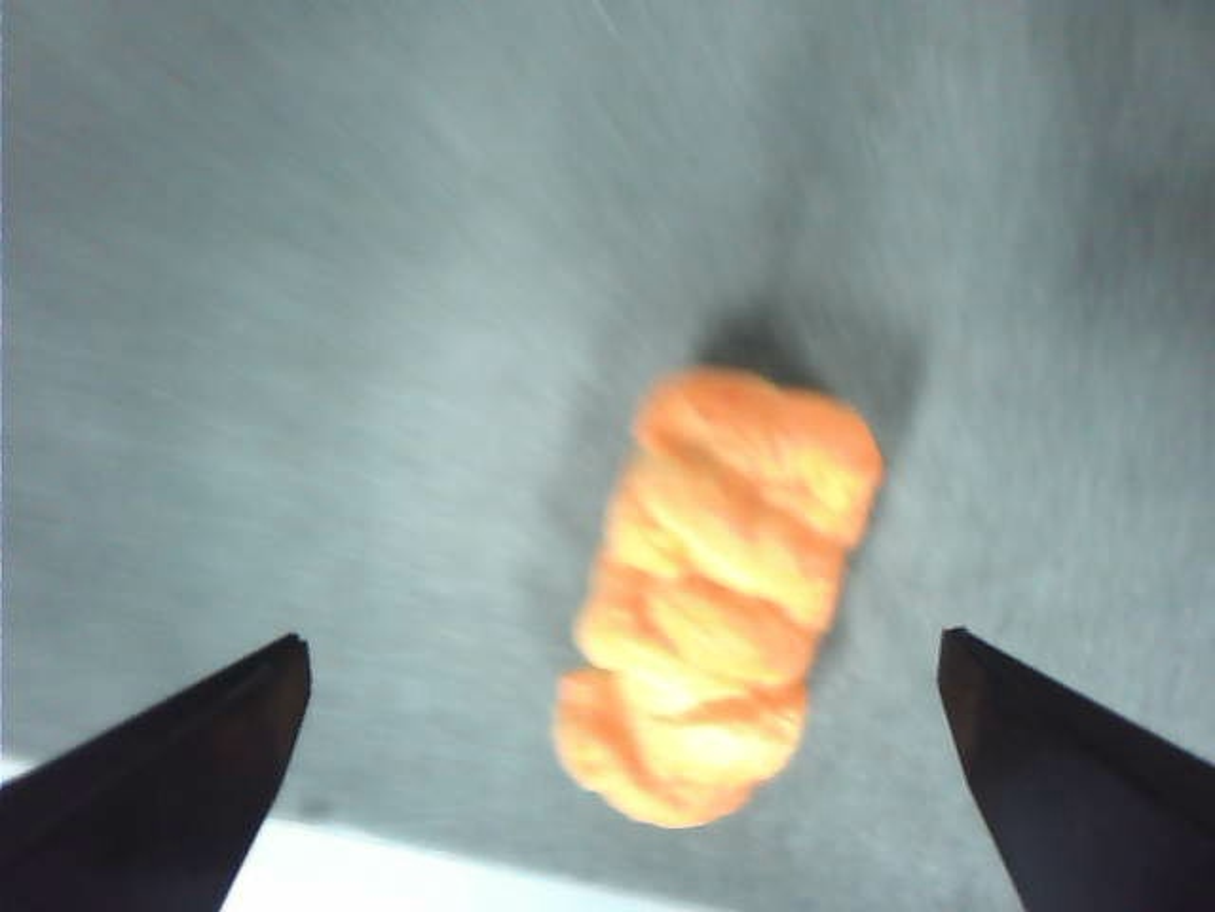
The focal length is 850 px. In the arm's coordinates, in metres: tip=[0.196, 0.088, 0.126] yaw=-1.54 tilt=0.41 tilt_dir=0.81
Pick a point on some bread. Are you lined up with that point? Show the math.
Bread: pixel (724, 593)
Spot straight below the gripper: (717, 563)
Gap right in the image ~ 0.003 m
Gap up in the image ~ -0.006 m
Image right, in the arm's axes = (cos(yaw), sin(yaw)) = (cos(-1.54), sin(-1.54)) = (0.031, -1.000)
Image up, in the arm's axes = (-sin(yaw), cos(yaw)) = (1.000, 0.031)
Move = gap right * image right + gap up * image up = 0.003 * (0.031, -1.000) + (-0.006) * (1.000, 0.031) = (-0.006, -0.003) m
New position = tip + move = (0.196, 0.088) + (-0.006, -0.003) = (0.190, 0.085) m
Length of the move = sqrt((-0.006)**2 + (-0.003)**2) = 0.007 m
Lined up (within 0.02 m)? 0.007 < 0.02, so yes
